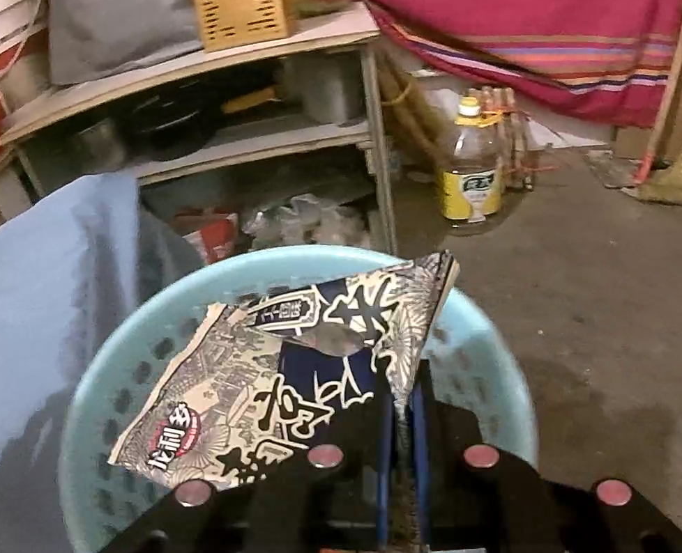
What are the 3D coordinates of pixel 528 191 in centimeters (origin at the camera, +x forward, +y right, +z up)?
(114.0, 53.7, 24.5)

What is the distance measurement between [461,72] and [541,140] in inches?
15.71

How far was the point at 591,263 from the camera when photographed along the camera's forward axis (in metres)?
0.910

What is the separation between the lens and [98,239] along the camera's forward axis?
40.0cm

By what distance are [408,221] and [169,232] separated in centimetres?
69.1

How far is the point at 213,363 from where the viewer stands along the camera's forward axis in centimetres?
14.5

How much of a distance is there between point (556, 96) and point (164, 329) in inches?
46.41

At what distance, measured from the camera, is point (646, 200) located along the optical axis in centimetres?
103.0

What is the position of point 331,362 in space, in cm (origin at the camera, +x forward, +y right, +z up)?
(13.2, -0.3, -2.7)

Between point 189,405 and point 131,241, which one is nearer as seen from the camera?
point 189,405

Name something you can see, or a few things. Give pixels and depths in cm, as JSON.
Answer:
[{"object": "oil bottle", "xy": [472, 173], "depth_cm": 92.1}, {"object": "broom", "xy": [678, 173], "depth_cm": 96.5}, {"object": "basket", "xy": [120, 361], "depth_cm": 24.3}, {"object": "black-and-white printed snack wrapper", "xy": [287, 382], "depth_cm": 13.2}]

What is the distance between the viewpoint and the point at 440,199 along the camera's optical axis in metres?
1.022

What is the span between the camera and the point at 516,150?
1062mm

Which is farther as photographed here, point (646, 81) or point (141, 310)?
point (646, 81)

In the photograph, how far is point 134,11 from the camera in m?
0.607

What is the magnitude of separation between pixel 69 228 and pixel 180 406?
37.8 centimetres

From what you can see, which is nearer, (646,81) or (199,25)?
(199,25)

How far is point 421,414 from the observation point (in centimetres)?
9.2
